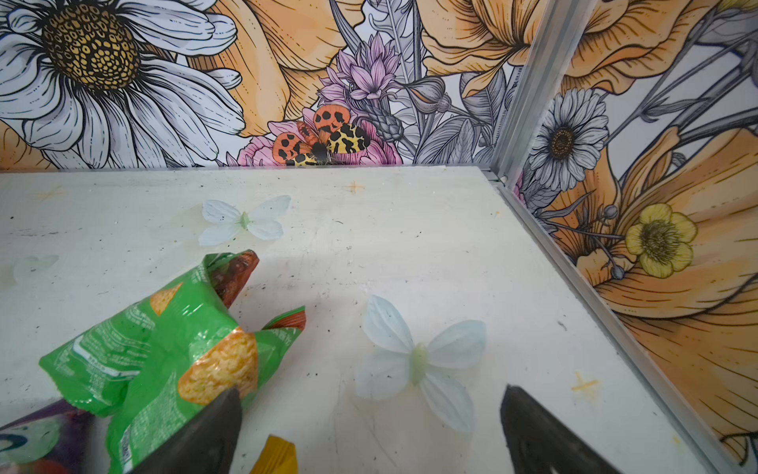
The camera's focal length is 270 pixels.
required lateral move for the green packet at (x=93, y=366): left
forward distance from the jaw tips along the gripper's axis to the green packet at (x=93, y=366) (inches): 1.9
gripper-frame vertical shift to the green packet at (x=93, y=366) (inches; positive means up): -1.4
